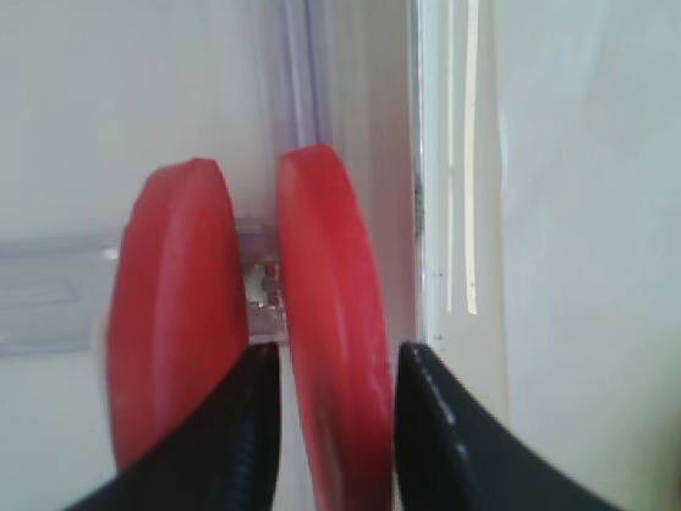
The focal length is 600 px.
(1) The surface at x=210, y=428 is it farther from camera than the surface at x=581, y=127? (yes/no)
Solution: No
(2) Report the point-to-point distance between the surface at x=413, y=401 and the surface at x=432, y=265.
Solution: 3.1 inches
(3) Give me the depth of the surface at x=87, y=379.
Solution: 7.2 inches
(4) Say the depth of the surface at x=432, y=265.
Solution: 6.8 inches
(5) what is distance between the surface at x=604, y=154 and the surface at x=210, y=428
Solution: 5.1 inches
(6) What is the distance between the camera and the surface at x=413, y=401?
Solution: 3.9 inches
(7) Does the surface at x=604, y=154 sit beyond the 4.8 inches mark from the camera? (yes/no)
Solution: Yes
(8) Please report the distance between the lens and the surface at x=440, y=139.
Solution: 6.3 inches
